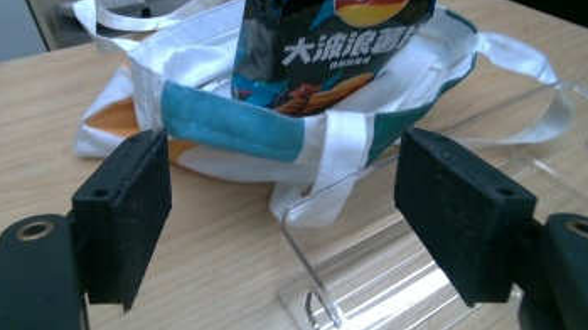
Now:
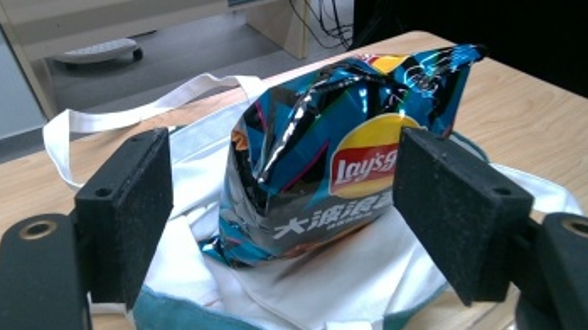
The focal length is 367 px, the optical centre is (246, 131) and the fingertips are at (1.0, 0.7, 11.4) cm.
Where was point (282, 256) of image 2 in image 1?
[288, 98]
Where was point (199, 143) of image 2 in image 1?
[215, 30]
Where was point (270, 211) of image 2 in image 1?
[282, 20]
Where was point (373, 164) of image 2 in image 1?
out of view
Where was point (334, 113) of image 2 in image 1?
out of view
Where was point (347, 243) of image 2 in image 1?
[347, 100]
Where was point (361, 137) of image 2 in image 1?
out of view
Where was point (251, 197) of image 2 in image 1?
[266, 16]
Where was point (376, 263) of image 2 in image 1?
[372, 106]
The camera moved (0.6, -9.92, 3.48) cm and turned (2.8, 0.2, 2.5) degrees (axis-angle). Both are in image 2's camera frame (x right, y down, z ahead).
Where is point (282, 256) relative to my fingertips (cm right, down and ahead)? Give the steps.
Match in image 1: (288, 98)
Lens distortion: small
With the camera's turn undone = (288, 98) rotated by (-2.8, -0.2, -2.5) degrees = (285, 114)
Shift in y = 114 − 256 = -142 px
Pixels from centre = 114 − 131 = -17 px
Depth = (focal length × move down − pixels from centre × move ahead) ÷ shift = (367 × (-9.92) − (-17) × 3.48) ÷ (-142) = (-3640.64 − (-59.16)) ÷ (-142) = -3581.48 ÷ (-142) = 25.2 cm
Right of the camera = (x − centre x) × depth ÷ focal length = (282 − 246) × 25.2 ÷ 367 = 2.5 cm
Down from the camera = (y − centre y) × depth ÷ focal length = (256 − 131) × 25.2 ÷ 367 = 8.6 cm
Offset = (right, down, depth) − fingertips = (2.5, 8.6, 25.2) − (1.0, 0.7, 11.4) = (1.5, 7.9, 13.8) cm
Would the fingertips close on that exact spot? no
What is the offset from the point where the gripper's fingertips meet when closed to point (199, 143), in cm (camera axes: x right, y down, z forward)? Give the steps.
Match in image 1: (215, 30)
Lens distortion: small
With the camera's turn undone = (215, 30) rotated by (-2.8, -0.2, -2.5) degrees = (210, 50)
Shift in y = 50 − 143 = -93 px
Pixels from centre = 50 − 131 = -81 px
Depth = (focal length × move down − pixels from centre × move ahead) ÷ shift = (367 × (-9.92) − (-81) × 3.48) ÷ (-93) = (-3640.64 − (-281.88)) ÷ (-93) = -3358.76 ÷ (-93) = 36.1 cm
Right of the camera = (x − centre x) × depth ÷ focal length = (199 − 246) × 36.1 ÷ 367 = -4.6 cm
Down from the camera = (y − centre y) × depth ÷ focal length = (143 − 131) × 36.1 ÷ 367 = 1.2 cm
Offset = (right, down, depth) − fingertips = (-4.6, 1.2, 36.1) − (1.0, 0.7, 11.4) = (-5.6, 0.5, 24.7) cm
Would the fingertips close on that exact spot? no
